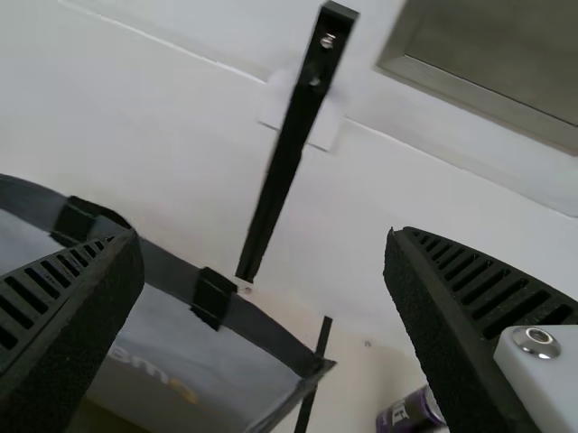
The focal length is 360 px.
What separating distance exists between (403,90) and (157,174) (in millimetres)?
418

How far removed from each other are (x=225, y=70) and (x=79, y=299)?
0.41 meters

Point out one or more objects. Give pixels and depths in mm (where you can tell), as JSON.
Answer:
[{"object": "bag", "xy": [208, 379]}, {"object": "purple can", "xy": [410, 413], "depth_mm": 509}]

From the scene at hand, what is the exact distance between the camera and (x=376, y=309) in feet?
2.13

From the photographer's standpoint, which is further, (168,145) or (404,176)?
(168,145)

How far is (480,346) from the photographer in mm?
67

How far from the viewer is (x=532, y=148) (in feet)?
1.81

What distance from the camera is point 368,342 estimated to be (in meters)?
0.69

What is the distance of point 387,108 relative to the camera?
1.878ft

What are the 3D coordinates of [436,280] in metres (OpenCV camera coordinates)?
(0.036, 0.016, 0.086)

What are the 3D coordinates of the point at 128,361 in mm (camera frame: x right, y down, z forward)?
(-167, 151, 366)

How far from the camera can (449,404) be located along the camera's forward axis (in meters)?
0.07

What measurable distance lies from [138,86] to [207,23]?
0.14m

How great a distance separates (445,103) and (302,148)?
250 millimetres

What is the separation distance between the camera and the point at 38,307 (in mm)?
78

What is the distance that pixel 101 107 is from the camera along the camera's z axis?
1.748 feet

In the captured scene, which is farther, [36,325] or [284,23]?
[284,23]

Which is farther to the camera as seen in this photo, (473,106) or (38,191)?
(473,106)
